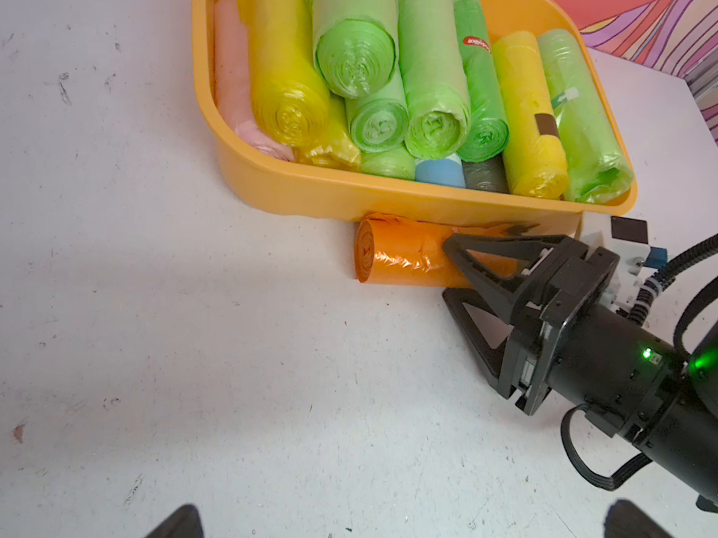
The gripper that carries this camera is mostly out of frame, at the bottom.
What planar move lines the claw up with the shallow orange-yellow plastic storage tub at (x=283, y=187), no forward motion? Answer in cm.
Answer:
6.8 to the left and 3.6 up
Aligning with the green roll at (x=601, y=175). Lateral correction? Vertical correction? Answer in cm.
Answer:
15.6 to the right and 2.6 up
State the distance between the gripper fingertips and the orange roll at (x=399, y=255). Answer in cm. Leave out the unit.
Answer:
19.4
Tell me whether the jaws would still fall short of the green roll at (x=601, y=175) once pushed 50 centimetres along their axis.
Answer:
no
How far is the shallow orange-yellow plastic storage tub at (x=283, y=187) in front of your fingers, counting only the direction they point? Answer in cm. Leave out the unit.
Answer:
17.5
